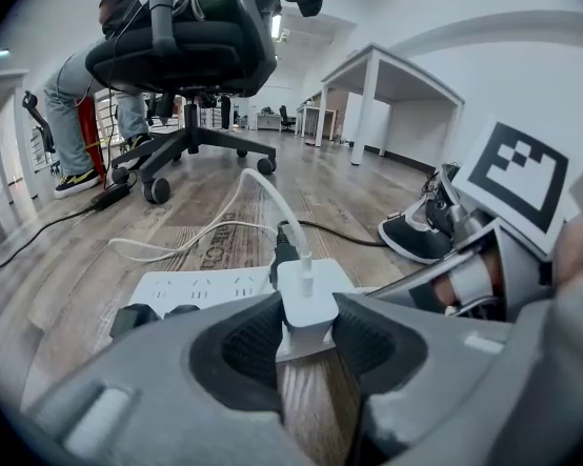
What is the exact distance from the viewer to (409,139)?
1.282m

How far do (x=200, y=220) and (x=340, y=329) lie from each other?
301 mm

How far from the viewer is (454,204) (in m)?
0.258

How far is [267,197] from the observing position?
39.7 centimetres

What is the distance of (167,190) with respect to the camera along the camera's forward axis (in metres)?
0.344

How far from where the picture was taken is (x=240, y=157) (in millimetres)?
801

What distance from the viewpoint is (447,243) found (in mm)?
227

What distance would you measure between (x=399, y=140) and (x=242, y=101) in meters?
6.206

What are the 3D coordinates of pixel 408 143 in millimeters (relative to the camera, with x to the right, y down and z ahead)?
(1281, -973, 1308)

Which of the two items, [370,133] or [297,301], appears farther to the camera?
[370,133]

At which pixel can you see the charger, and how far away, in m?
(308,302), 0.091 m

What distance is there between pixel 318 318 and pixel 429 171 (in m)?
1.790

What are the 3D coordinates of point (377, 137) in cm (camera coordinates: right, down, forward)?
(119.5, -134.4, 180.5)

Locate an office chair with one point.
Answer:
(182, 47)

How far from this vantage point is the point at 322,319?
83 mm

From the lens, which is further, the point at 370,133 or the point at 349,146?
the point at 349,146

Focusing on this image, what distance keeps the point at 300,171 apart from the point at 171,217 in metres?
0.493

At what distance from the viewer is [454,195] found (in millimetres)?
265

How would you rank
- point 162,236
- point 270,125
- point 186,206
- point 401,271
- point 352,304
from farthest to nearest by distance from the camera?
point 270,125 > point 186,206 > point 162,236 > point 401,271 > point 352,304
